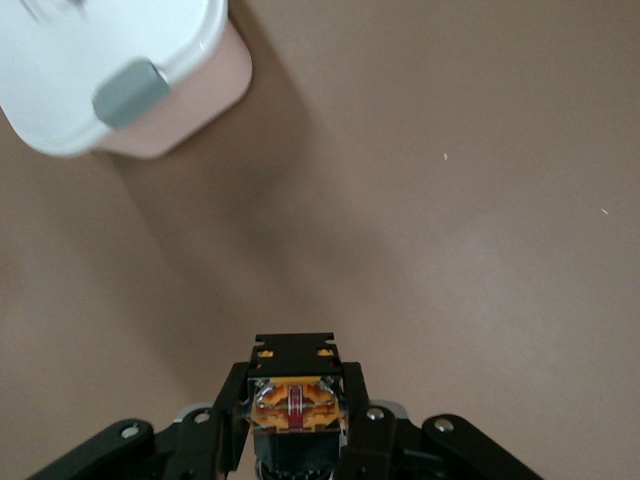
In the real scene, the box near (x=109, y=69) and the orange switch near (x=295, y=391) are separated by 13.3 inches, point to point.
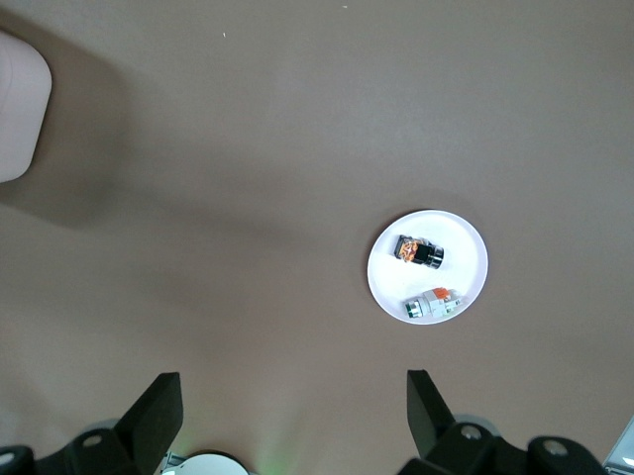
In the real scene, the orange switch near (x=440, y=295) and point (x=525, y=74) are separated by 13.4 inches, point to point.
